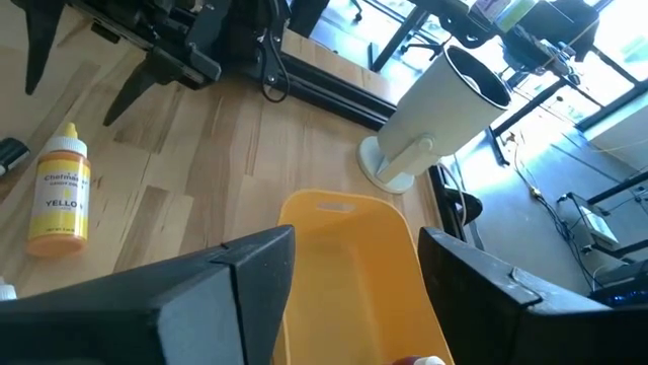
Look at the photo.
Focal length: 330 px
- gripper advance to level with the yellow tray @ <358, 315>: 18.0 cm.
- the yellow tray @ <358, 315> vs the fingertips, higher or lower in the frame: Lower.
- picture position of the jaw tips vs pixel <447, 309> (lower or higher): Higher.
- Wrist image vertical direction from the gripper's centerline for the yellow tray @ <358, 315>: Down.
